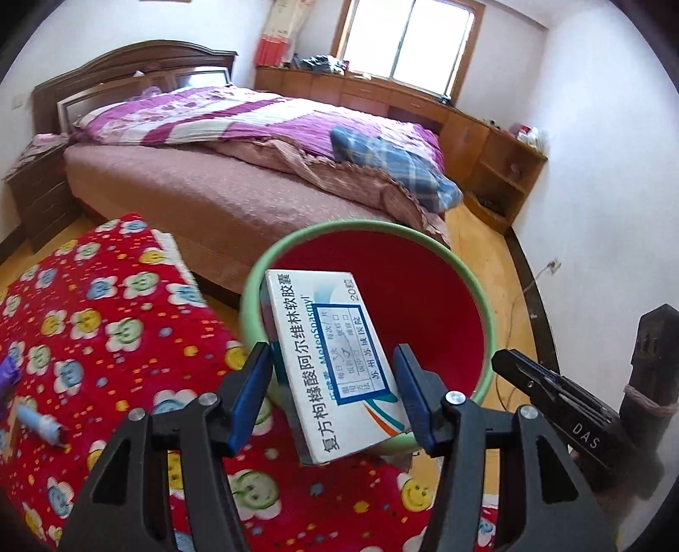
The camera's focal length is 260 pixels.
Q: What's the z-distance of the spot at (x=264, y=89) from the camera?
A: 245.4 cm
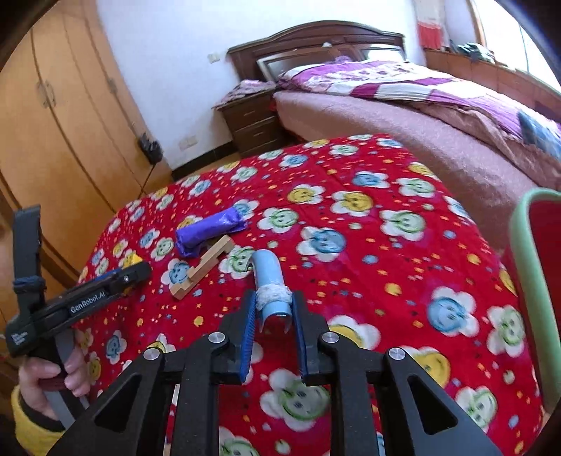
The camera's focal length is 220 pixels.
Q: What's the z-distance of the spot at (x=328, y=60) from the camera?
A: 144.0 cm
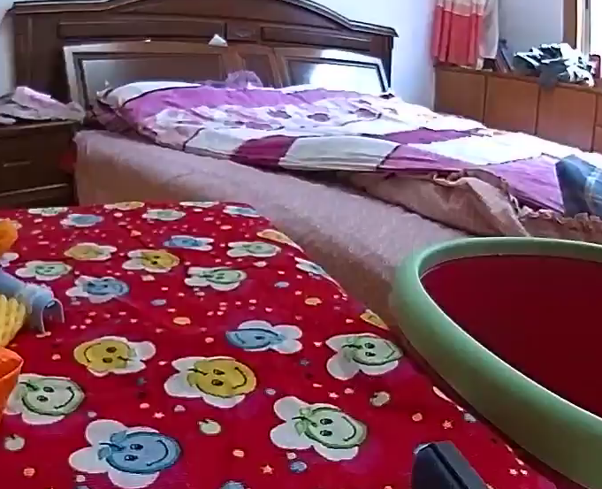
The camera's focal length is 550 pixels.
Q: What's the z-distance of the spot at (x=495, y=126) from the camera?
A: 317.2 cm
